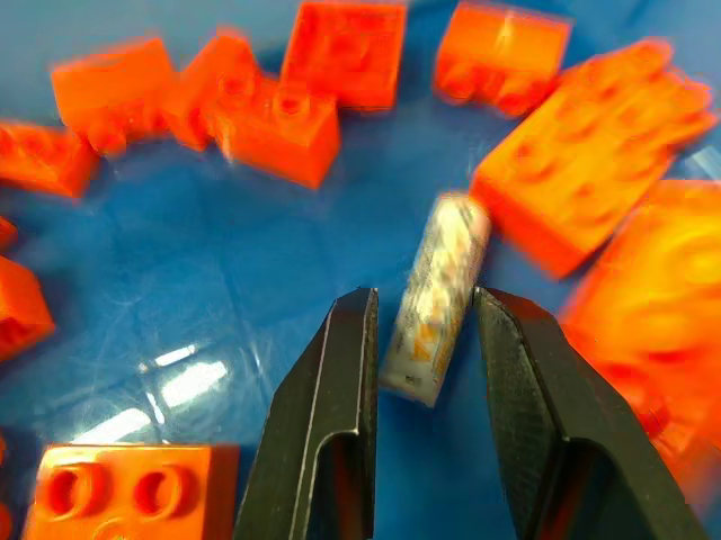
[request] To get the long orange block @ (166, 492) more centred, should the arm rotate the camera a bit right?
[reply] no
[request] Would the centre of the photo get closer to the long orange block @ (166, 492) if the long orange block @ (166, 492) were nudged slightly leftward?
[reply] no
